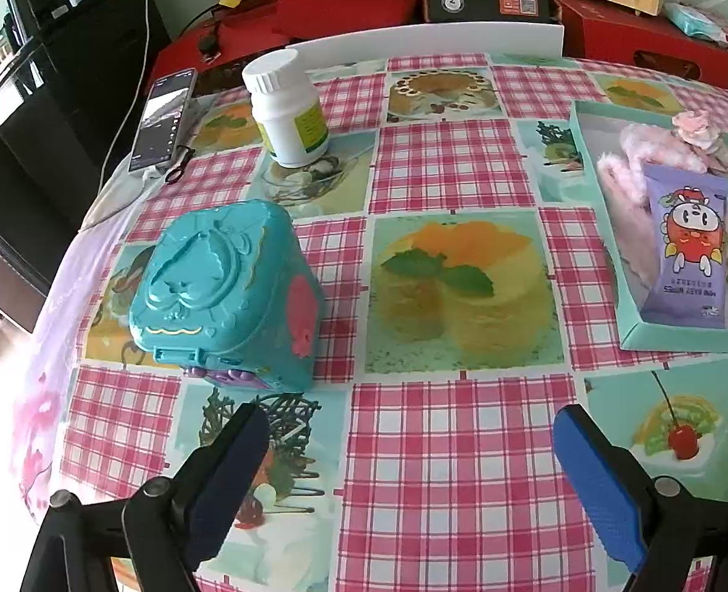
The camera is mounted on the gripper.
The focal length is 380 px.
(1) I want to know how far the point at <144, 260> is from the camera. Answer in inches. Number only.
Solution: 11.8
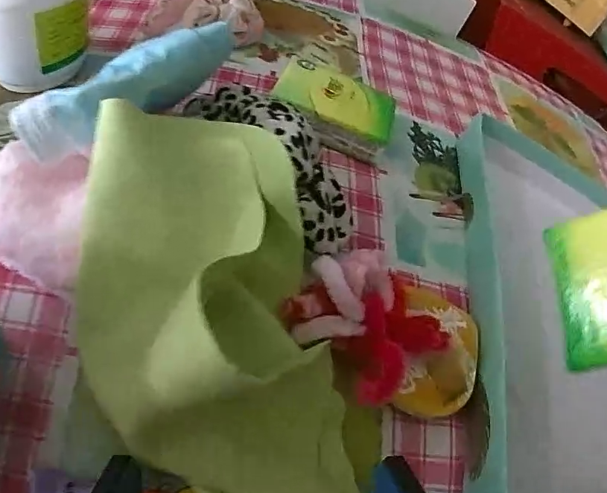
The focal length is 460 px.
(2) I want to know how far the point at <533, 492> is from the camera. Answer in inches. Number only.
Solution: 6.3
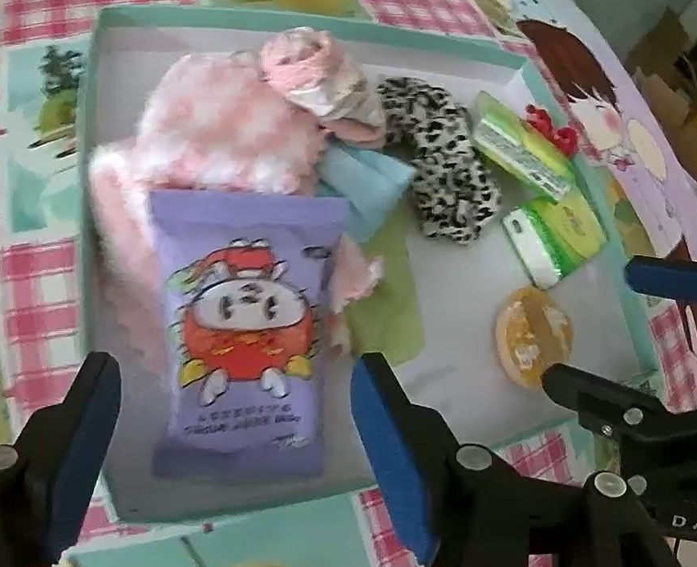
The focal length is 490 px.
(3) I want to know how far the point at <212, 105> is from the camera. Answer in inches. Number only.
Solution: 6.5
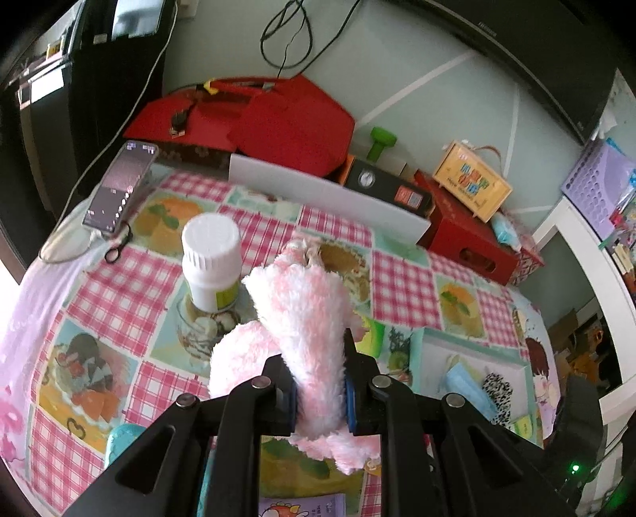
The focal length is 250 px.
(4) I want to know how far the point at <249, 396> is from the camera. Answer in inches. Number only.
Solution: 2.8
